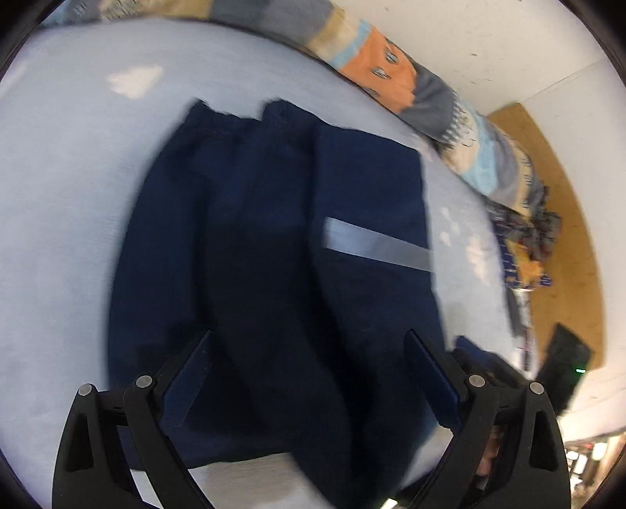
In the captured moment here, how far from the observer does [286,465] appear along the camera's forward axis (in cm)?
14.7

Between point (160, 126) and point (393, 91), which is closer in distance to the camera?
point (160, 126)

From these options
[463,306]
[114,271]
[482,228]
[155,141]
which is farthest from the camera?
[482,228]

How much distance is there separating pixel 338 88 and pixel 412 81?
0.197m

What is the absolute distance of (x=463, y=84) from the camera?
73.5 centimetres

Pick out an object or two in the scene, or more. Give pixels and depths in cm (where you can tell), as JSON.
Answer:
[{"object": "pale blue bedsheet", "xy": [71, 176]}, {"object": "large navy garment", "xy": [274, 235], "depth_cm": 16.6}, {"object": "wooden floor", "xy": [576, 274]}]

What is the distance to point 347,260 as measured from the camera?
0.538 ft

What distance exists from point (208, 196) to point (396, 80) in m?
0.477

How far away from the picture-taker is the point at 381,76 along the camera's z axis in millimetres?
375

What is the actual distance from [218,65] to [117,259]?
286 millimetres

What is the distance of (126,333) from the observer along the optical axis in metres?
0.118

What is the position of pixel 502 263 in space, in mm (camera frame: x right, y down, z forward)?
(607, -1, 596)

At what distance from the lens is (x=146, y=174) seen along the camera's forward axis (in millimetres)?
154

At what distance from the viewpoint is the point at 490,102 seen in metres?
0.779

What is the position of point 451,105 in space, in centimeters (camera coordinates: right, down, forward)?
(32.8, -37.2, 40.5)

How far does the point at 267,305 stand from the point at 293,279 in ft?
0.079

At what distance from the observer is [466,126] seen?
1.536 feet
